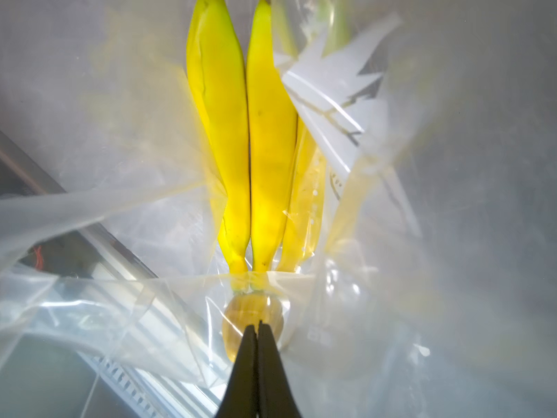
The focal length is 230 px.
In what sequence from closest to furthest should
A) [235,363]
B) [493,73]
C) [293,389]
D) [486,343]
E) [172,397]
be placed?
[235,363], [493,73], [486,343], [293,389], [172,397]

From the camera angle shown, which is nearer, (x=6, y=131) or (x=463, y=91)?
(x=463, y=91)

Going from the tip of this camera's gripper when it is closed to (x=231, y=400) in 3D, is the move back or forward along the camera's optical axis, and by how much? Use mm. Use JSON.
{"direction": "back", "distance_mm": 35}

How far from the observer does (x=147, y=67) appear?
0.694 ft

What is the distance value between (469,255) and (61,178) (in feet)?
1.32

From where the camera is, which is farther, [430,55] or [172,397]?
[172,397]

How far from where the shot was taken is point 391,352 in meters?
0.21

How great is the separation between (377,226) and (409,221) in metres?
0.02

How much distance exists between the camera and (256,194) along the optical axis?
17.4cm

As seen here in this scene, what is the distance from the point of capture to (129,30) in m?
0.21

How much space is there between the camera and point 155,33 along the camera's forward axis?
206 millimetres

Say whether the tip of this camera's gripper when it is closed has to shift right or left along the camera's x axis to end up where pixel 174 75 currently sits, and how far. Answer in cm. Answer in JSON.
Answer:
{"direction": "left", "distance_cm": 8.9}

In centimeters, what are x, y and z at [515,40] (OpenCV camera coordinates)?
(16.0, -10.7, 17.2)

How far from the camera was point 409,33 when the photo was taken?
179 millimetres

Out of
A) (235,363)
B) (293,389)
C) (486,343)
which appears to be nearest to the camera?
(235,363)

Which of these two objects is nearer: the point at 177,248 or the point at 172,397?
the point at 177,248

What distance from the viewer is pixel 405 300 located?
0.21m

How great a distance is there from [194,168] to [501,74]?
245 millimetres

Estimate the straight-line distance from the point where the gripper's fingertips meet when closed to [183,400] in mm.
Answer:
255

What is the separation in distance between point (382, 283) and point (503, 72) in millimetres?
166

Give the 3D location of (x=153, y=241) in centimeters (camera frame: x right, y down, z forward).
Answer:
(-13.3, 3.2, 23.7)

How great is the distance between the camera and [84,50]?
0.719ft

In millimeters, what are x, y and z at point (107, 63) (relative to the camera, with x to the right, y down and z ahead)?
(-172, -135, 217)

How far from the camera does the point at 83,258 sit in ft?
0.82

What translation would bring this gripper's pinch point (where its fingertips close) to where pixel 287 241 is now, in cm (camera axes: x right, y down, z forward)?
(1.4, -2.4, 9.5)

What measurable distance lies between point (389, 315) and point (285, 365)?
10.5 cm
